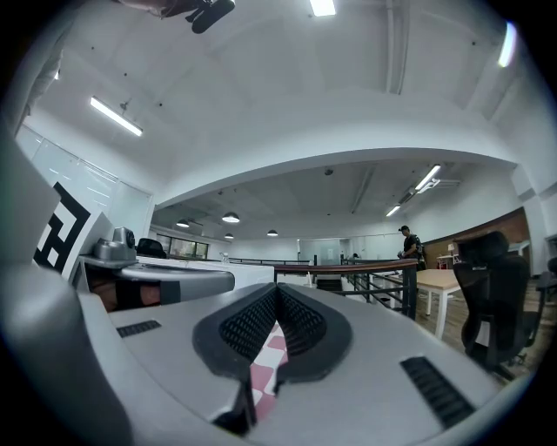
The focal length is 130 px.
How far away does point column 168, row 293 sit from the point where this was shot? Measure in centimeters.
7.0 cm
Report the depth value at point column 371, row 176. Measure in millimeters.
3028 mm
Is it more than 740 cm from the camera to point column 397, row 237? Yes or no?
no
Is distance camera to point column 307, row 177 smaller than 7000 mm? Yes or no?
yes
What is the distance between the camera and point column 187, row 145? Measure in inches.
91.0 in
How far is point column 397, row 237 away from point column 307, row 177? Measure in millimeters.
4315 mm
